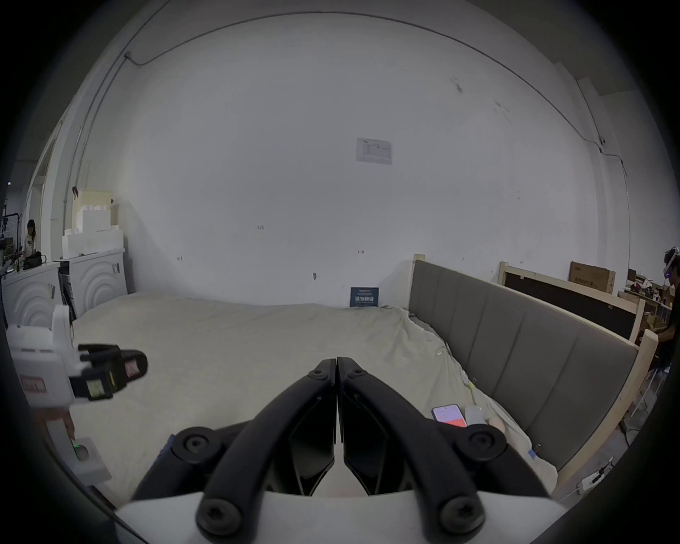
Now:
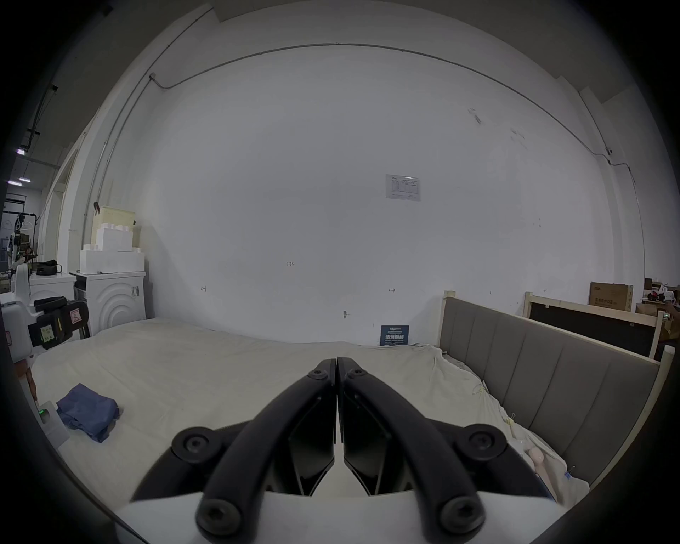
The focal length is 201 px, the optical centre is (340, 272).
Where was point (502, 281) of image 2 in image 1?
[476, 248]
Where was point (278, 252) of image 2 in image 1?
[249, 217]
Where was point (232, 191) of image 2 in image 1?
[204, 160]
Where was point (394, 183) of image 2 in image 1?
[365, 147]
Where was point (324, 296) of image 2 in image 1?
[294, 259]
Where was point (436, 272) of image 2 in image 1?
[406, 236]
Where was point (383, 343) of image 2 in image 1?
[352, 305]
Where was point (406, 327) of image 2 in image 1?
[376, 289]
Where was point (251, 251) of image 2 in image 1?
[224, 217]
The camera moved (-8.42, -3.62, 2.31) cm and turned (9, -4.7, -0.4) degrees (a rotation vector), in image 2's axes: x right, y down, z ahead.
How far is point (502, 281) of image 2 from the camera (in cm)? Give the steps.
Same point in image 1: (476, 248)
Lens distortion: too large to triangulate
Estimated depth ≈ 113.2 cm
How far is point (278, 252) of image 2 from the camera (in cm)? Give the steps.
Same point in image 1: (249, 217)
Lens distortion: too large to triangulate
Estimated depth ≈ 116.7 cm
